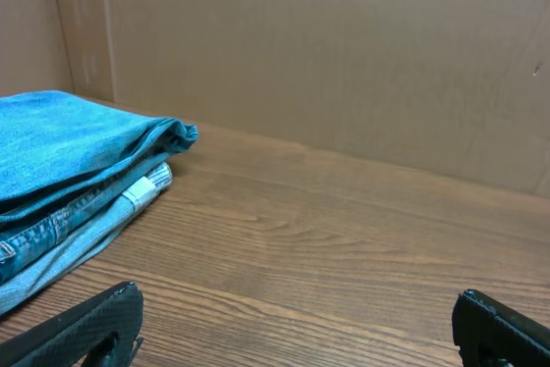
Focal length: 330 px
What's the forward offset of the light-blue garment at pixel column 86, row 243 from the fingertips along the tool axis? [meters] Just the number. Answer: 0.175
Tell me whether the light-blue garment at pixel column 86, row 243 sits left of the fingers. Answer: Yes.
